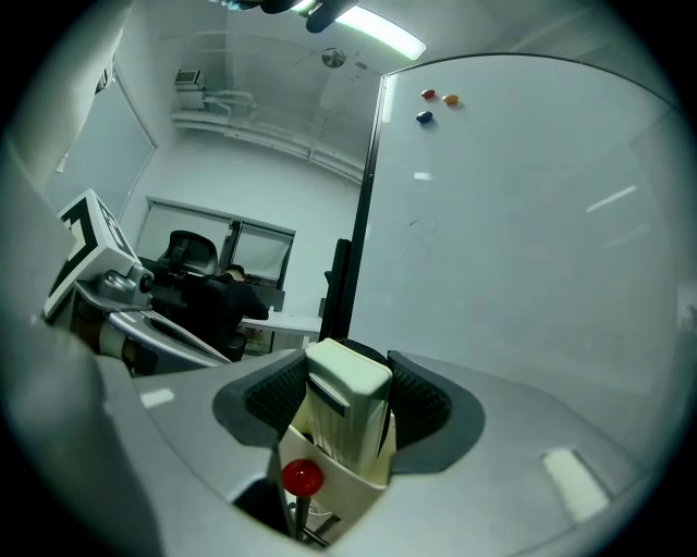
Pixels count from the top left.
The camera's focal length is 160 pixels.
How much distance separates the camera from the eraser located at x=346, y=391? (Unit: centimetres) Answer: 6.8
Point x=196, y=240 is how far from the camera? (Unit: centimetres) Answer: 60.9
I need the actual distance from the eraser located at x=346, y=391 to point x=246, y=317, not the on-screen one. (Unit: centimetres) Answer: 139.1
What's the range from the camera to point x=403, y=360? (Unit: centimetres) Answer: 7.4
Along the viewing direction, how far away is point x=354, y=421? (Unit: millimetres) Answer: 66
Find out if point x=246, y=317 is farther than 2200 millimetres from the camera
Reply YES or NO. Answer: NO
